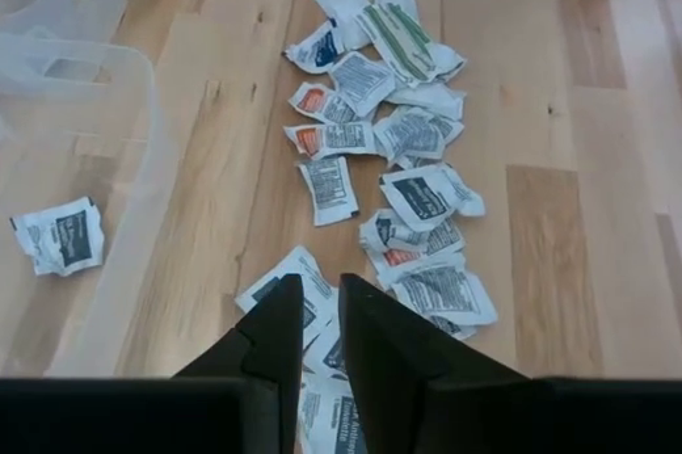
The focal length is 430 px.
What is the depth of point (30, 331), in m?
0.255
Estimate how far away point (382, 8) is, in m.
0.340
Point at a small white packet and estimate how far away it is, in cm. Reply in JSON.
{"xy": [60, 238], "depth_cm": 27.0}
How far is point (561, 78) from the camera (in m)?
0.312
